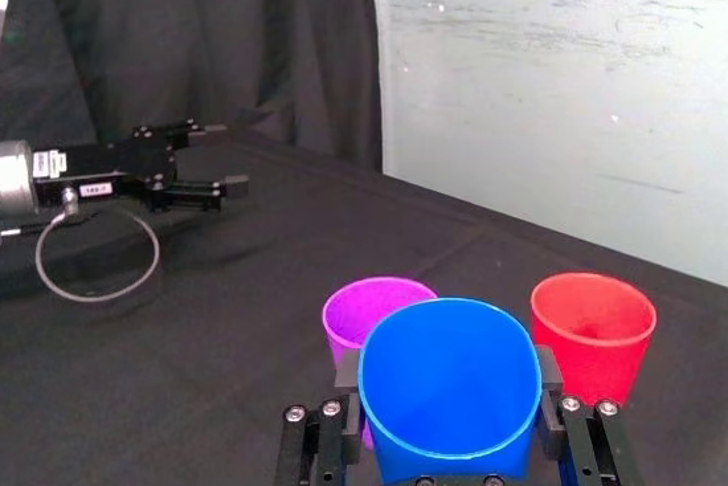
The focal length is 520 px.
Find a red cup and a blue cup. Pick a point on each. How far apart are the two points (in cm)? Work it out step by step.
Red cup: pixel (593, 327), depth ~ 31.6 cm
Blue cup: pixel (449, 392), depth ~ 18.9 cm
Offset across the image ~ 9.7 cm
Depth offset = 31.6 - 18.9 = 12.7 cm
Total distance = sqrt(offset across the image**2 + depth offset**2) = sqrt(9.7**2 + 12.7**2) = 16.0 cm
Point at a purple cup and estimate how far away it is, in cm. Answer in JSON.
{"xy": [360, 311], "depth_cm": 30.7}
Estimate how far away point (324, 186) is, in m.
0.65
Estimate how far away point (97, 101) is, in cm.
77.9
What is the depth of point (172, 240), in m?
0.53
